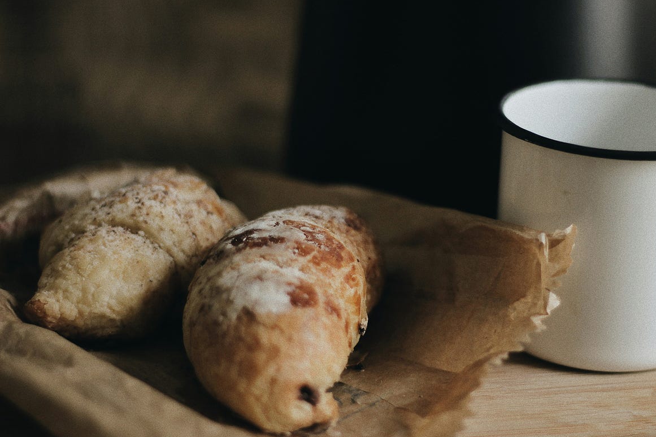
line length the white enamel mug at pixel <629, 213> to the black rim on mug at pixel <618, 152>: 0.9 inches
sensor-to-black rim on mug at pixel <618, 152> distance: 16.4 inches
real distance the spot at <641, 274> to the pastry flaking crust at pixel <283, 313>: 4.9 inches
